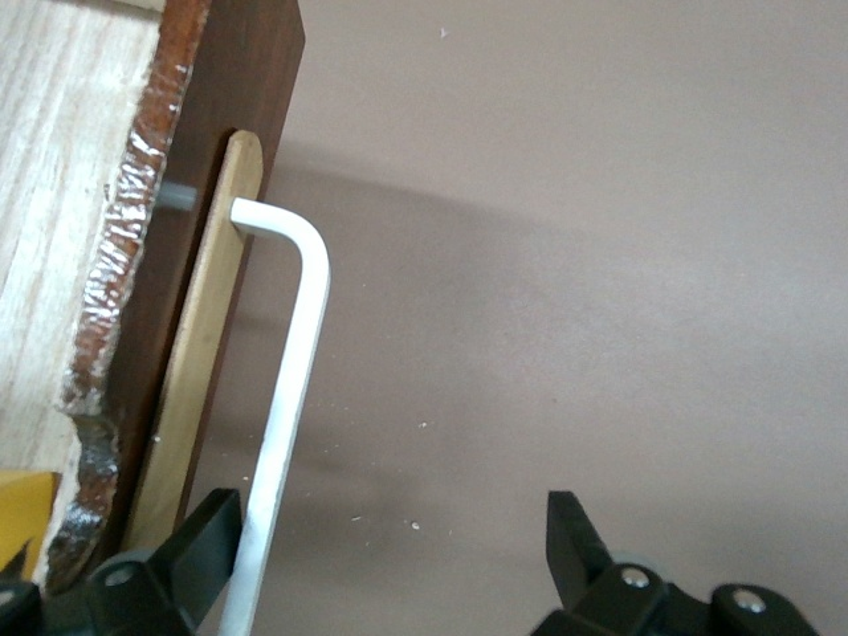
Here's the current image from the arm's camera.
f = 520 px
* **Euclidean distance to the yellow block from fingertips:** 11.4 cm
